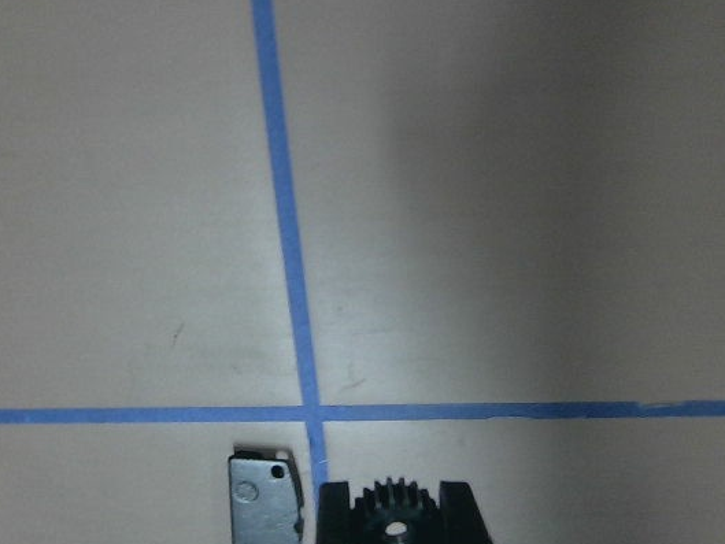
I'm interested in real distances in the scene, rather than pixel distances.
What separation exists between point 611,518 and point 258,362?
0.23 metres

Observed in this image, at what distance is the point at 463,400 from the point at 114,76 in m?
0.25

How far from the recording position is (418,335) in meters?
0.35

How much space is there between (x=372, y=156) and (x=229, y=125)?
0.241ft

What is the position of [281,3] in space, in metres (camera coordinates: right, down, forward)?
(-0.038, -0.126, 0.303)

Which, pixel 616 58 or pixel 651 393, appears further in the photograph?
pixel 651 393

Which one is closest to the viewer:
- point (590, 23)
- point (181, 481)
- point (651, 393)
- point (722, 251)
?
point (590, 23)

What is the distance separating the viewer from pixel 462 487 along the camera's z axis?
0.498 ft

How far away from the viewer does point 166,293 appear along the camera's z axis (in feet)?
1.17

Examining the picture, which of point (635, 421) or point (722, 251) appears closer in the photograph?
point (722, 251)

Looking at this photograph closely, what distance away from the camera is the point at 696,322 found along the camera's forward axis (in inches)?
13.39

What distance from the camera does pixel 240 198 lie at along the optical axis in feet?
1.10

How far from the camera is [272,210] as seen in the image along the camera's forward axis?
1.103 feet

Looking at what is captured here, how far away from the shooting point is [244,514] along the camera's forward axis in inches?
15.19

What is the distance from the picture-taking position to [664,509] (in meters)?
0.38

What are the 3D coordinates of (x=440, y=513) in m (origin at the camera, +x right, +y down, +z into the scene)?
(0.018, 0.056, 0.148)

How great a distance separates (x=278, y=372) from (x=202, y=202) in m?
0.11
